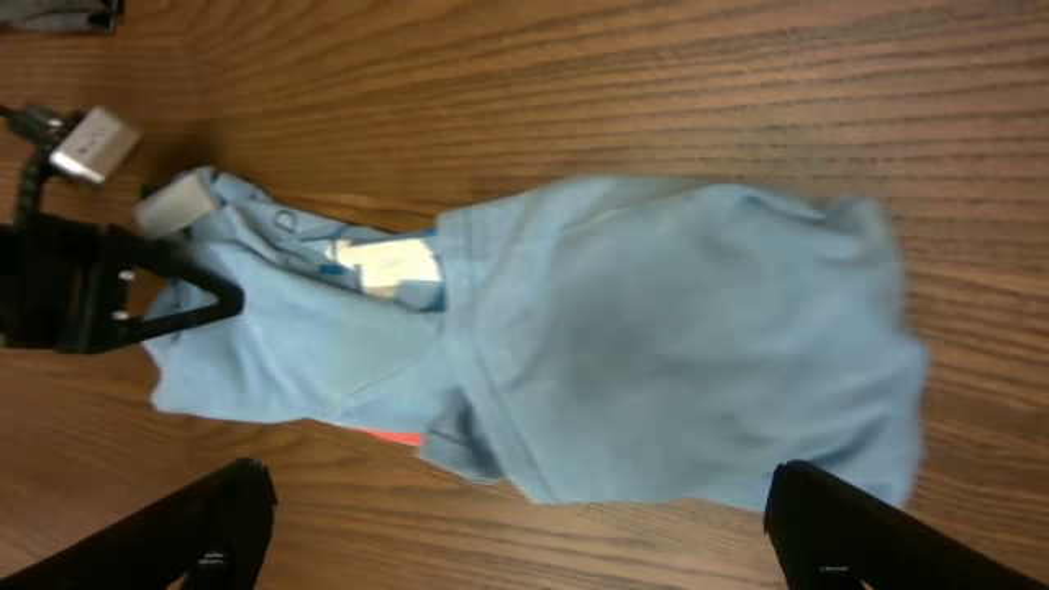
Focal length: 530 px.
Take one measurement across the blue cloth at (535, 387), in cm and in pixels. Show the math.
True size ≈ 16.4 cm
Opposite edges: (531, 497), (543, 187)
Size in pixels = √((543 − 531)² + (497 − 187)²) = 310 px
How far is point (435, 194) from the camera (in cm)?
30.1
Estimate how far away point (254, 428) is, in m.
0.372
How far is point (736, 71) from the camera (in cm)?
24.2
